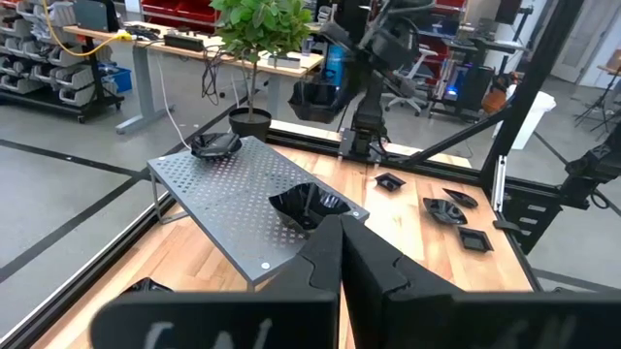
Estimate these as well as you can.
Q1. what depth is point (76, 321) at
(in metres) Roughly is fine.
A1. Around 0.42 metres

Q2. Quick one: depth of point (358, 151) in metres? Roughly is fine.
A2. Around 0.92 metres

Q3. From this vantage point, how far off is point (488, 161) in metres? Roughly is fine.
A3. Around 0.87 metres

